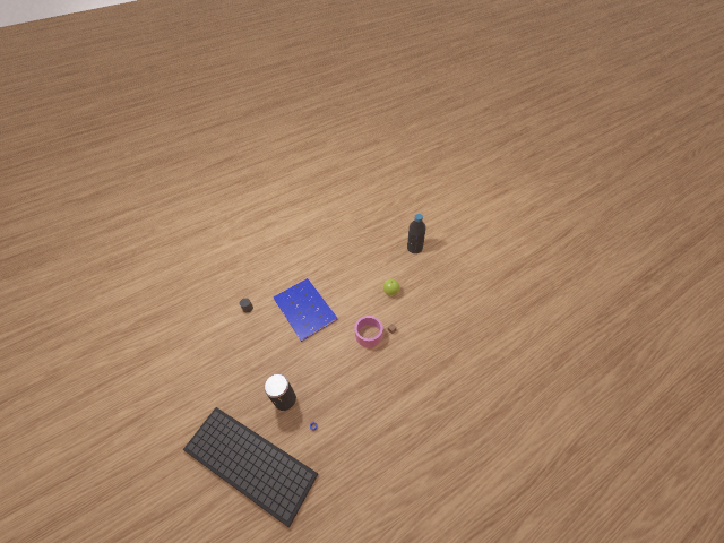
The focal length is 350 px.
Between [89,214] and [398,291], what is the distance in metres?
1.452

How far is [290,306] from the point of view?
4.024 ft

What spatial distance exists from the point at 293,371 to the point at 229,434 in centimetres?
24.3

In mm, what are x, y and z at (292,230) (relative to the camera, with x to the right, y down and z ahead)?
(-295, -175, 1477)

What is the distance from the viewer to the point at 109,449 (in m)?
0.972

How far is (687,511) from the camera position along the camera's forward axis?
0.838 metres

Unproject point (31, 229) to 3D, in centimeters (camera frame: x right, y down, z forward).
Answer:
(-146.3, -18.8, 154.3)

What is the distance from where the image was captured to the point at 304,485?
2.906 feet

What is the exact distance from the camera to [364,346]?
1132 mm

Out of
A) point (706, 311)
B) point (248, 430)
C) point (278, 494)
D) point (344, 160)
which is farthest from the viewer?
point (344, 160)

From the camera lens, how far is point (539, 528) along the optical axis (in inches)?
32.61

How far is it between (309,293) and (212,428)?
0.510m

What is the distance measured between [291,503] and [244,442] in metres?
0.203

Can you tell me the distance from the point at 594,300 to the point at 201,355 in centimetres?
134.1

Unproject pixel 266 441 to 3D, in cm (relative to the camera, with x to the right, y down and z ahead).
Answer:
(-26.2, 46.7, 95.6)

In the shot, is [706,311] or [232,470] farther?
[706,311]

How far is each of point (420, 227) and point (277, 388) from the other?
727mm

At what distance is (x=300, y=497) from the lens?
87.4 centimetres

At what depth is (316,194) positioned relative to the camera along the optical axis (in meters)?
1.617

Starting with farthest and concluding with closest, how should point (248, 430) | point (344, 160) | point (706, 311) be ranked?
point (344, 160)
point (706, 311)
point (248, 430)

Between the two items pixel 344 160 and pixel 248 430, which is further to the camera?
pixel 344 160

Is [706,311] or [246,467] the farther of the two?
[706,311]

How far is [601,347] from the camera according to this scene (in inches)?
43.37
